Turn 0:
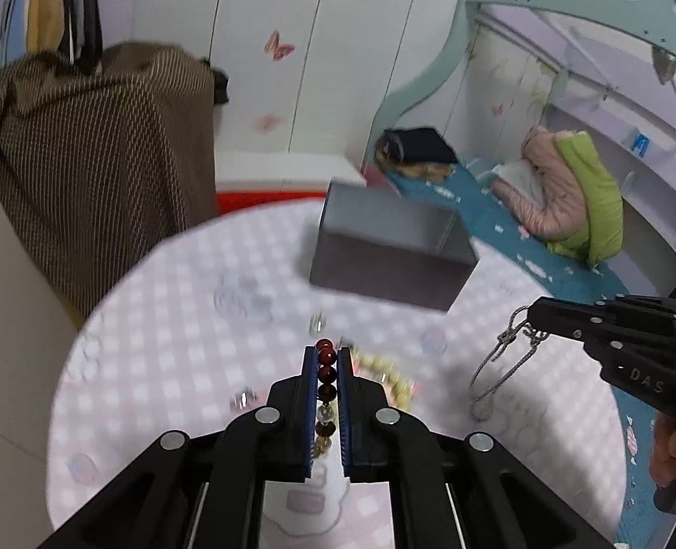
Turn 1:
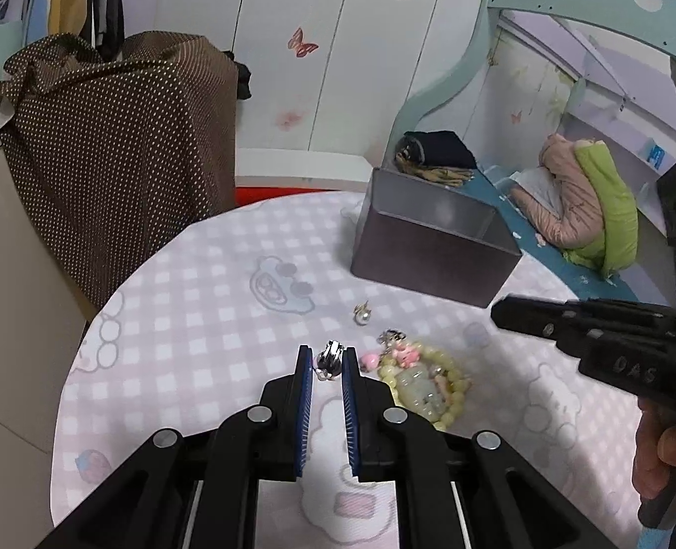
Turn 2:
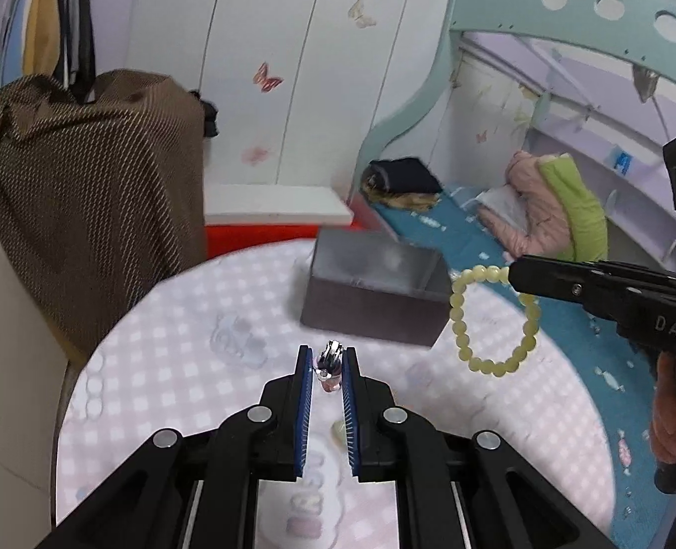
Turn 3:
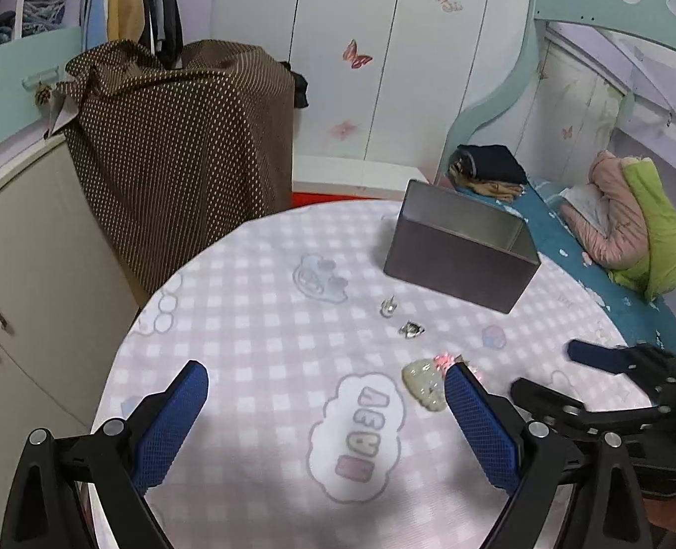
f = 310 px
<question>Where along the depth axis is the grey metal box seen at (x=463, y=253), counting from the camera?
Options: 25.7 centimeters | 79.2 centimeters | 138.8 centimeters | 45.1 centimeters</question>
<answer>25.7 centimeters</answer>
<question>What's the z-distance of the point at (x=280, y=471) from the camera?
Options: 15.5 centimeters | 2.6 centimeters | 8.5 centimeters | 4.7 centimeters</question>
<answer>15.5 centimeters</answer>
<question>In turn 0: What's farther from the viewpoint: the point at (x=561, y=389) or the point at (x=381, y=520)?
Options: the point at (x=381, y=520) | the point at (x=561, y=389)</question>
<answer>the point at (x=561, y=389)</answer>
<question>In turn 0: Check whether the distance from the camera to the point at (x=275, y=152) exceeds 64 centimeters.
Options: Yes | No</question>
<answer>Yes</answer>
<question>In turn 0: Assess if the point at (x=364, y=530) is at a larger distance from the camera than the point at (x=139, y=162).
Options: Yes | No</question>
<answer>No</answer>
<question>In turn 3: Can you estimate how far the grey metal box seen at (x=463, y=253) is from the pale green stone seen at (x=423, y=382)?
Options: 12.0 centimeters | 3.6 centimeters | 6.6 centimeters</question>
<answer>12.0 centimeters</answer>
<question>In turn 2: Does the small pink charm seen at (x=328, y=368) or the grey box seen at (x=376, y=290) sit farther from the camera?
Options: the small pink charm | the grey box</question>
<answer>the grey box</answer>
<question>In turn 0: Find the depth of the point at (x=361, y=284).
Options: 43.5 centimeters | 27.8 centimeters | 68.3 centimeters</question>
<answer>27.8 centimeters</answer>
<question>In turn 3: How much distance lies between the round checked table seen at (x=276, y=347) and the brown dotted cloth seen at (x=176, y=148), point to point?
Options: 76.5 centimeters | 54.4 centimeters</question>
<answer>54.4 centimeters</answer>
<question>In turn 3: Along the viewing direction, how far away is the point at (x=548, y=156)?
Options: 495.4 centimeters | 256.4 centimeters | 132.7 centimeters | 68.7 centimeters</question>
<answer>132.7 centimeters</answer>
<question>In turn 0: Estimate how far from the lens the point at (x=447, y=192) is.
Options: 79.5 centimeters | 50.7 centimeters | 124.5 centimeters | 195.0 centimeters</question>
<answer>124.5 centimeters</answer>
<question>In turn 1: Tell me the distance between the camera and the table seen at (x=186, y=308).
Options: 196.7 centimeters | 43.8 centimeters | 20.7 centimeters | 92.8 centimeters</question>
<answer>20.7 centimeters</answer>
